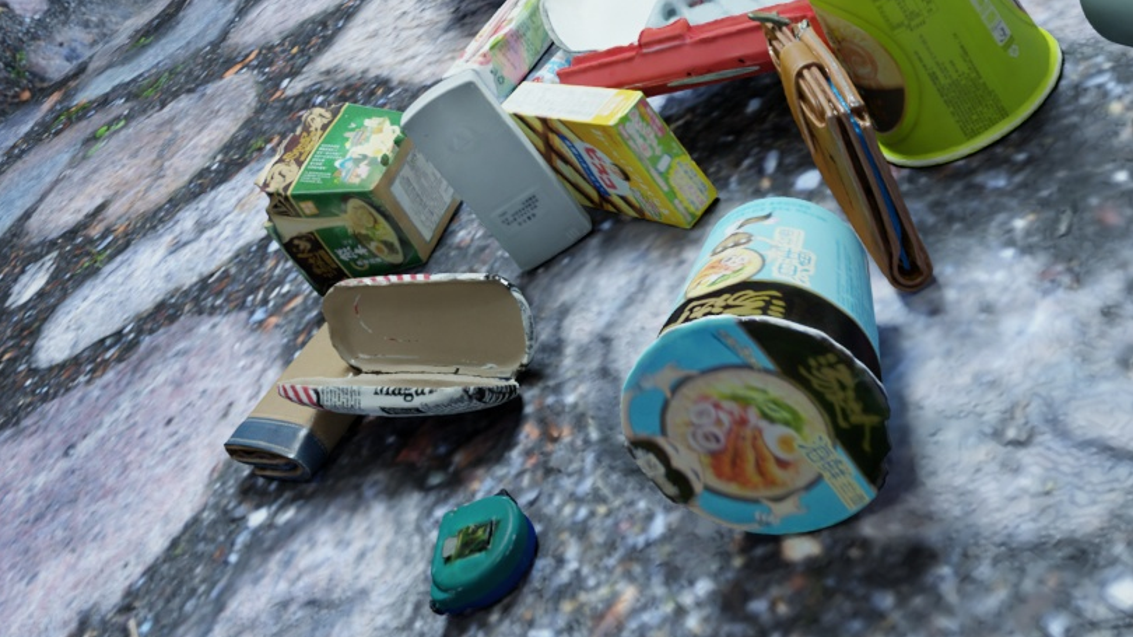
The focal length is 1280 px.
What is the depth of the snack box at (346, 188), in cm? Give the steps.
Edges: (306, 112), (414, 268)
Physical size ≈ 14.1 cm
Size in pixels = sqrt((414 - 306)^2 + (268 - 112)^2) = 190 px
Distance = focal length * physical size / size in pixels = 1280 * 14.1 / 190 = 95.0 cm
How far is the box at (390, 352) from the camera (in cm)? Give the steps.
Edges: (276, 381), (516, 377)
Physical size ≈ 14.0 cm
Size in pixels = sqrt((516 - 276)^2 + (381 - 377)^2) = 240 px
Distance = focal length * physical size / size in pixels = 1280 * 14.0 / 240 = 74.7 cm
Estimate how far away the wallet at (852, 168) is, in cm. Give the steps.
Edges: (780, 14), (914, 292)
Physical size ≈ 15.1 cm
Size in pixels = sqrt((914 - 780)^2 + (292 - 14)^2) = 309 px
Distance = focal length * physical size / size in pixels = 1280 * 15.1 / 309 = 62.6 cm
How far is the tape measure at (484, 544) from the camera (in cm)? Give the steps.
Edges: (482, 497), (482, 609)
Physical size ≈ 5.4 cm
Size in pixels = 609 - 497 = 112 px
Distance = focal length * physical size / size in pixels = 1280 * 5.4 / 112 = 61.7 cm
